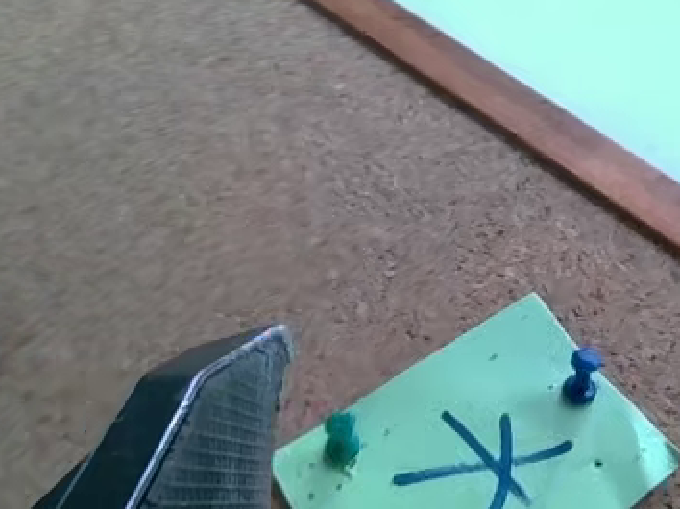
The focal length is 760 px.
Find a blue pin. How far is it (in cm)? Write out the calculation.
Location: (581, 387)
Endpoints: (575, 403), (591, 348)
Apparent span = √((591 - 575)² + (403 - 348)²) = 57 px
Actual span ≈ 1.3 cm
Distance = focal length × actual span / apparent span = 760 × 1.3 / 57 = 17.3 cm
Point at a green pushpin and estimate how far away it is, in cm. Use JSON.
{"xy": [342, 448], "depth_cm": 16.0}
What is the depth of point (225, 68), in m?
0.235
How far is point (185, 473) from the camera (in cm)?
7.0
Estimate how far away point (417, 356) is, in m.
0.178
